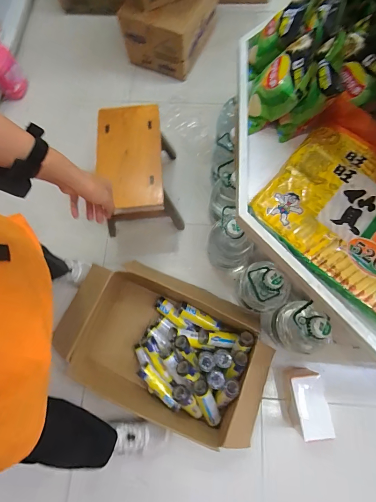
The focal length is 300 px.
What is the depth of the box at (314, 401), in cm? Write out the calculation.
Opposite edges: (300, 368), (317, 441)
Actual size ~ 23.5 cm
Size in pixels = sqrt((317 - 300)**2 + (441 - 368)**2) = 75 px
Distance = focal length * actual size / size in pixels = 300 * 23.5 / 75 = 94.0 cm
